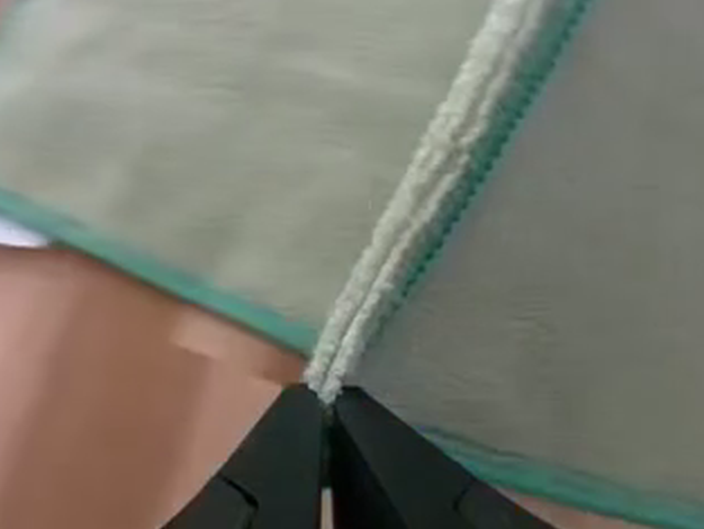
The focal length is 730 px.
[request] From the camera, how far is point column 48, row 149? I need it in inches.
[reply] 7.8
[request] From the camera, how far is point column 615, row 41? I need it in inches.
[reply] 7.8
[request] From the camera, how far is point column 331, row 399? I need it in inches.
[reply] 3.9
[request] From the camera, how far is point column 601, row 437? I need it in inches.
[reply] 6.6
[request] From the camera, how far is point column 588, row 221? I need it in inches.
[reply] 7.2
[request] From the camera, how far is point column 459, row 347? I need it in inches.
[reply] 6.9
